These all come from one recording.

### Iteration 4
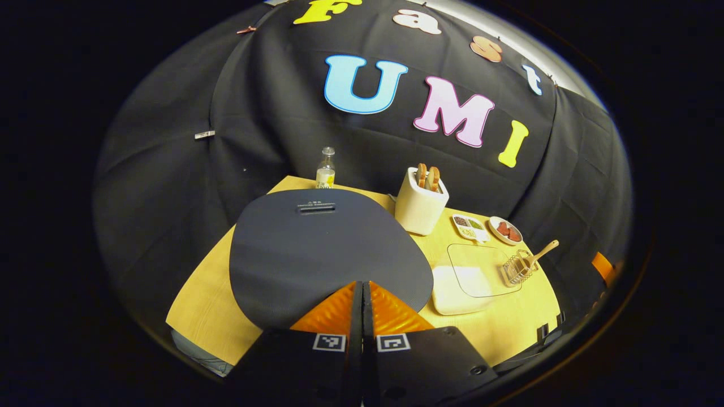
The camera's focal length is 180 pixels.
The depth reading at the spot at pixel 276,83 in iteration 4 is 0.51 metres.

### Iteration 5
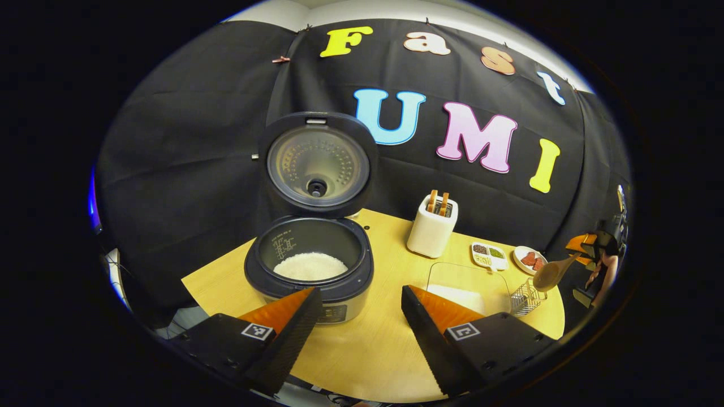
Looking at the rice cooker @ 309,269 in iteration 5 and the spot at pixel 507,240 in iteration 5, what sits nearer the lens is the rice cooker @ 309,269 in iteration 5.
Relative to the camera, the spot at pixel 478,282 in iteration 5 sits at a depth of 0.39 metres.
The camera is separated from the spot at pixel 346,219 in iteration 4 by 0.23 metres.
